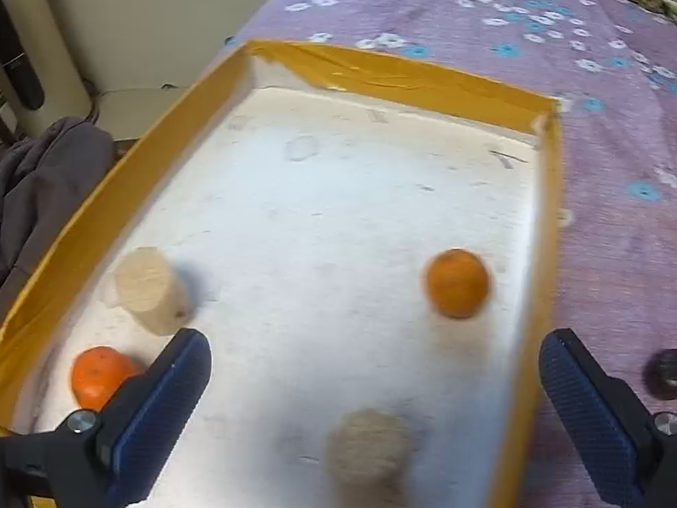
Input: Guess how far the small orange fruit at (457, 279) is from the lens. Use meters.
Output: 0.182 meters
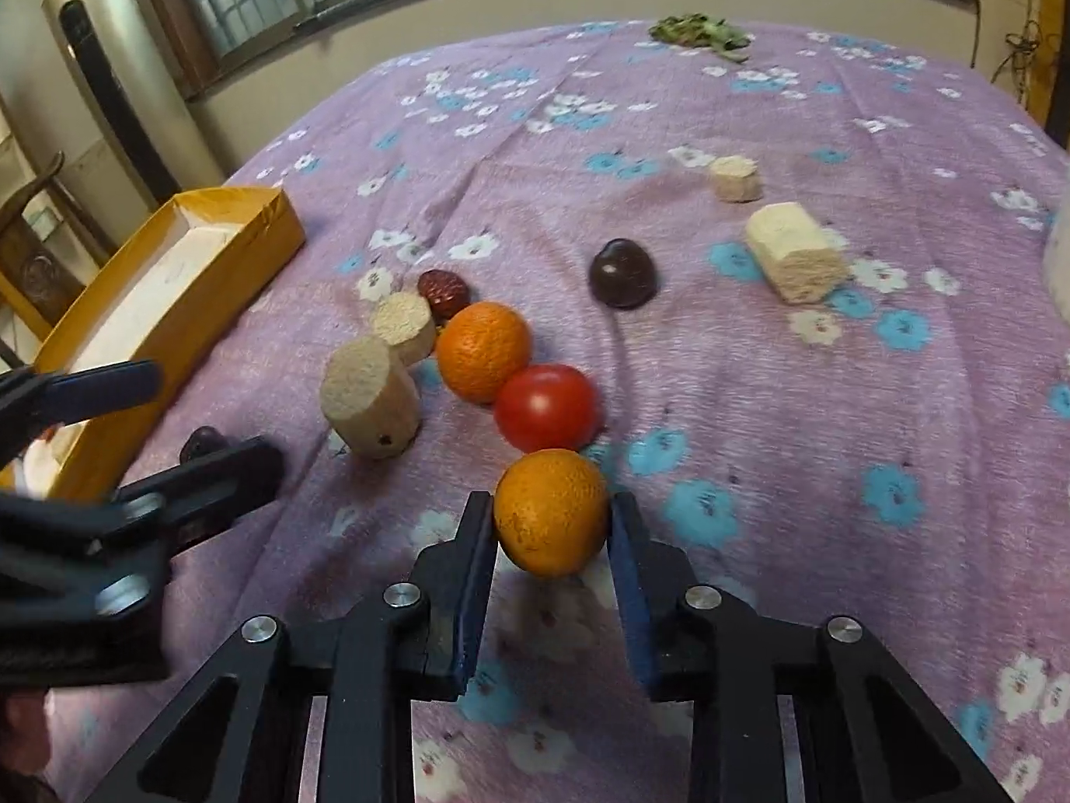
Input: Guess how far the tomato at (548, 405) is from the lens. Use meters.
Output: 0.137 meters
